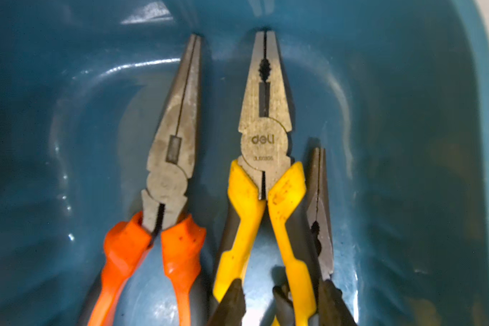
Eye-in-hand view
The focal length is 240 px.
Give the horizontal direction the shallow plastic storage box near (61, 31) has to move in to be centred in the image.
right
Looking at the picture, is the orange-and-black pliers near (128, 243) down or up from the shallow plastic storage box near (61, 31)? Just say which.
down
Horizontally in the image, which side of the gripper is the orange-and-black pliers near (128, 243) on?
left
Does a 5 cm forward stroke of the gripper leave the fingertips short of the shallow plastic storage box near (61, 31)?
no
